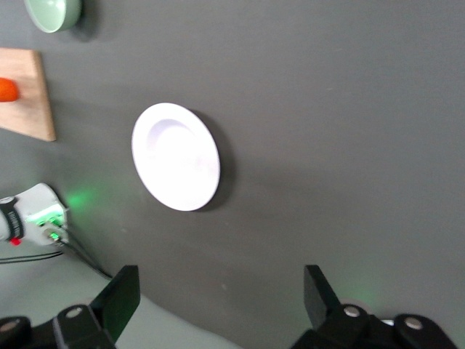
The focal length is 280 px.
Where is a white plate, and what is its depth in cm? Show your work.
Location: (175, 152)
Opposite edges: (151, 107), (200, 206)
Size in the image = √((200 - 151)² + (206 - 107)²) = 110 px
Physical size ≈ 21.7 cm
Depth = focal length · physical size / size in the image = 280 · 21.7 / 110 = 55.2 cm
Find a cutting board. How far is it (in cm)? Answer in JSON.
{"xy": [26, 115], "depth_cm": 82.1}
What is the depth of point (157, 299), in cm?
81.0
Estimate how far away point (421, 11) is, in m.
0.335
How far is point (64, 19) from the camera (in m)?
0.560
